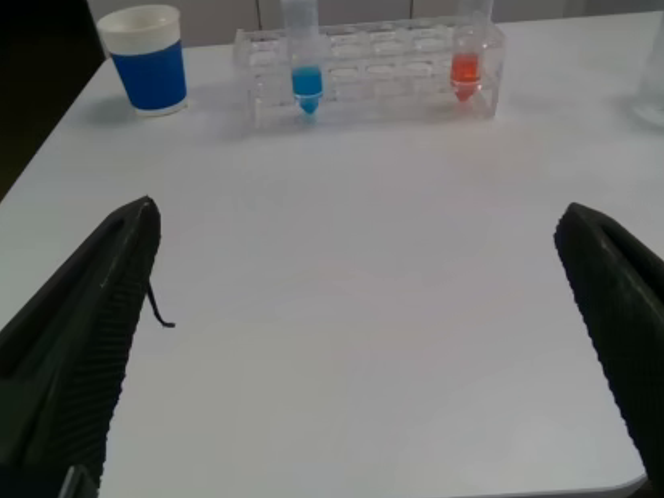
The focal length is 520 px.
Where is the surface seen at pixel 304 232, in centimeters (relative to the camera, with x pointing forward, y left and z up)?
(37.5, 2.0, 1.2)

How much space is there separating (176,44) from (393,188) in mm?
261

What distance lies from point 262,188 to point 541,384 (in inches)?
9.76

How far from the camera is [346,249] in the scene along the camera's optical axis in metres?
0.36

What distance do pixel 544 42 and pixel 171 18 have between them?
1.385 feet

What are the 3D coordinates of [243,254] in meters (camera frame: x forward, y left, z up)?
(0.360, 0.062, -0.004)

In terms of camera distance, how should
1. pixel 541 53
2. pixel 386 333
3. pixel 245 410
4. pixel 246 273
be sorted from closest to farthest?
pixel 245 410, pixel 386 333, pixel 246 273, pixel 541 53

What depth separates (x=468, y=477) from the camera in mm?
243

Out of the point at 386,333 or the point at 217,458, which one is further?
the point at 386,333

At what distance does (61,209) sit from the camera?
0.41m

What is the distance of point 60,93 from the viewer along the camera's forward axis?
7.839 ft

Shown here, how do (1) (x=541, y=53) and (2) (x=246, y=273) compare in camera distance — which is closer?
(2) (x=246, y=273)

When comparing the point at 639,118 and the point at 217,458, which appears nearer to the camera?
the point at 217,458

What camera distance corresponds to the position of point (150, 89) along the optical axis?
498 mm

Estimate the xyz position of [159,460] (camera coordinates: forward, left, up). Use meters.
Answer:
(0.253, 0.085, -0.104)

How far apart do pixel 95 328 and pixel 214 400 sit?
21.0cm

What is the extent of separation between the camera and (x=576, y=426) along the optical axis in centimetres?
26.0

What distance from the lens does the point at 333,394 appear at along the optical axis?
10.92 inches

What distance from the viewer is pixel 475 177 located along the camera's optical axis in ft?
1.36

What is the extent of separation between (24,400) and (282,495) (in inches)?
7.81

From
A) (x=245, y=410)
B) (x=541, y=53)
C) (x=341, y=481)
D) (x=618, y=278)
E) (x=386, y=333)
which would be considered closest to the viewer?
(x=618, y=278)

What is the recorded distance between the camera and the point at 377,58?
450 millimetres

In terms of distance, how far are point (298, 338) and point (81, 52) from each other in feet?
9.97
